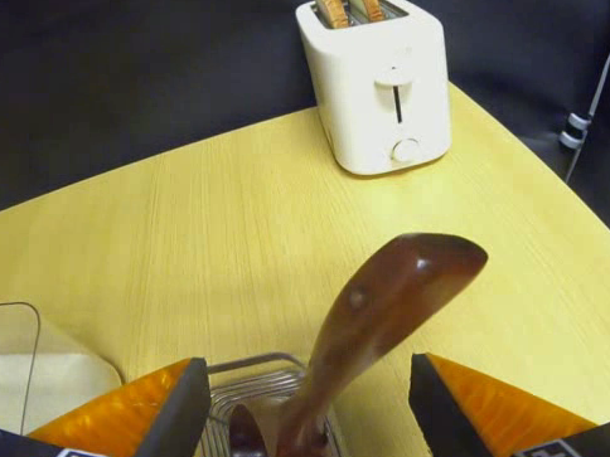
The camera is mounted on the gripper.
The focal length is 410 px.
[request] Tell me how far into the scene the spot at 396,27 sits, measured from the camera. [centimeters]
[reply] That's 31.1 centimeters.
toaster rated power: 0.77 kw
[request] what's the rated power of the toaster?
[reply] the toaster is rated at 0.77 kw.
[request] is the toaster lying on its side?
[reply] no, it's upright
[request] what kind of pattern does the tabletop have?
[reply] it has a fine, light wood grain pattern.
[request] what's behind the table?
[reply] a black backdrop
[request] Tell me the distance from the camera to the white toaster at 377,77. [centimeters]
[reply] Around 32.5 centimeters.
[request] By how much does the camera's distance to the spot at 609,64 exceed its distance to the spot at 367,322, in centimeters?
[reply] By about 29.7 centimeters.
